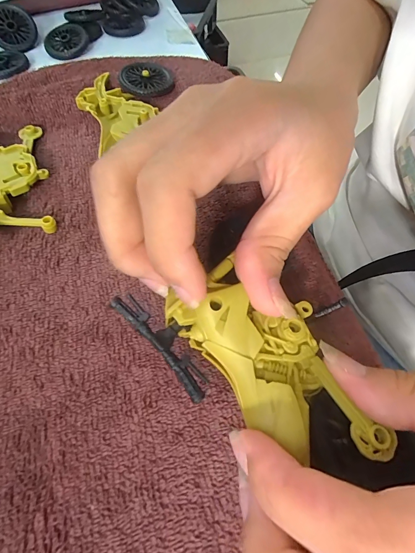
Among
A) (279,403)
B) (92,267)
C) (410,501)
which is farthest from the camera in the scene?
(92,267)

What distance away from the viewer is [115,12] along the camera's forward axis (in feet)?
0.921

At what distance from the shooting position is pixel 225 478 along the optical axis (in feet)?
0.388

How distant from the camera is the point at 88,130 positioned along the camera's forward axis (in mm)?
205

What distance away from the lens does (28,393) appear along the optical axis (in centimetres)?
13.1

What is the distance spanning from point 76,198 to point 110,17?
22.7 cm

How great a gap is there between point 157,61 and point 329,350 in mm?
247

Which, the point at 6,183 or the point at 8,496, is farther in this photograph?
the point at 6,183

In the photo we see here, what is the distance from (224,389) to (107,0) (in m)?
0.371

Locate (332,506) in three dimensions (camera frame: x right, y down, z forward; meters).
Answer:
(0.028, 0.051, 0.077)

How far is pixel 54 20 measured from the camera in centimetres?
29.8

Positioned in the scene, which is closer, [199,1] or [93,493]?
[93,493]

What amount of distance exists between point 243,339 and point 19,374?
0.093 metres

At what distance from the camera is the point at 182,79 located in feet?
0.741

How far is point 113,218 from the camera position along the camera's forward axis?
0.102m

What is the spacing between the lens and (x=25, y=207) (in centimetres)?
17.5

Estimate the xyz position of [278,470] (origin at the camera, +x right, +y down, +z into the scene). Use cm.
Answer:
(1.8, 5.0, 8.8)

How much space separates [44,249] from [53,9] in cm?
30.1

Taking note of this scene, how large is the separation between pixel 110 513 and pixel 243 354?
0.224ft

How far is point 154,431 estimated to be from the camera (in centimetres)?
12.5

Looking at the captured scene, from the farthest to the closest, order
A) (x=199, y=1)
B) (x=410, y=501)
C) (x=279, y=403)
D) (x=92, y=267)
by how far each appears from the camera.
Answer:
1. (x=199, y=1)
2. (x=92, y=267)
3. (x=279, y=403)
4. (x=410, y=501)

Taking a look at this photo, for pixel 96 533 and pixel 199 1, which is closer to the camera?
pixel 96 533

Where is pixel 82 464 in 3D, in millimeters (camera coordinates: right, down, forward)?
(-45, 67, 120)
